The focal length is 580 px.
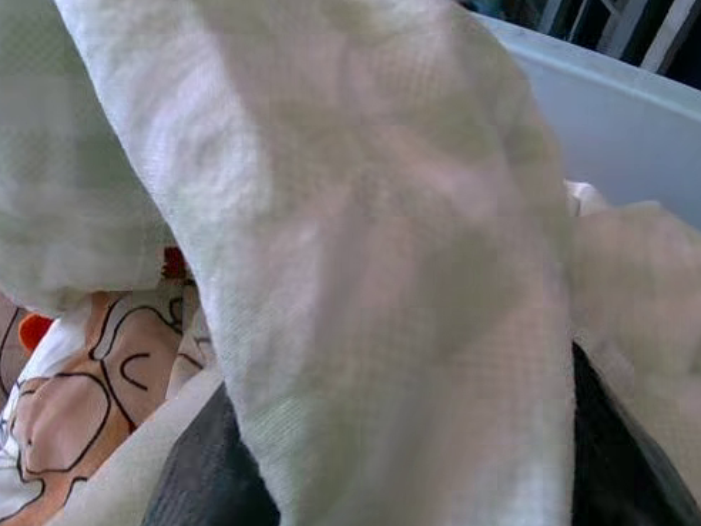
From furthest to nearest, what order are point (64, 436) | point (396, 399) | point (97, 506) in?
1. point (64, 436)
2. point (97, 506)
3. point (396, 399)

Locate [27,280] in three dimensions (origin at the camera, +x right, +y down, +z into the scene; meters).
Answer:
(-0.080, 0.004, 0.143)

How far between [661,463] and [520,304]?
0.074 feet

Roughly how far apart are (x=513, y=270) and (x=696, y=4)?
44.25 inches

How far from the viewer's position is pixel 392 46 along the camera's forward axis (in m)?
0.09

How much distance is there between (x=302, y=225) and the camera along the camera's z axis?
0.06m

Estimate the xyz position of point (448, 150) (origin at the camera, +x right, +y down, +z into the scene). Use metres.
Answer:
(0.014, -0.016, 0.082)

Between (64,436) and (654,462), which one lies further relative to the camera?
(64,436)

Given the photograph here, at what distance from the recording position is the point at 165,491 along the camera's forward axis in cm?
6.4

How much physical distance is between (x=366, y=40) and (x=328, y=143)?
29 millimetres

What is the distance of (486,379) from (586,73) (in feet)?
0.92

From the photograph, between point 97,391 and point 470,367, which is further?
point 97,391

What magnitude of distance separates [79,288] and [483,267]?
0.12 m

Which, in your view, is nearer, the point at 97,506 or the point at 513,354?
the point at 513,354

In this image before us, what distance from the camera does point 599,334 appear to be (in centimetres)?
11.2

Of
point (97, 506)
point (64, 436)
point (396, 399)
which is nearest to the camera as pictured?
point (396, 399)

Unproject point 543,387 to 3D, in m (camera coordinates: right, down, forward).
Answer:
(0.021, 0.013, 0.062)

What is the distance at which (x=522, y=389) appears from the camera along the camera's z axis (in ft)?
0.20

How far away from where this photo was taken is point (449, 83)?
0.290ft

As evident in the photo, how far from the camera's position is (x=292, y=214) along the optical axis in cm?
6.1

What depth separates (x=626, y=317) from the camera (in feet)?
0.38

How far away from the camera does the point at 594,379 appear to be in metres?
0.07

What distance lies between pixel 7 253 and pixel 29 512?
59mm
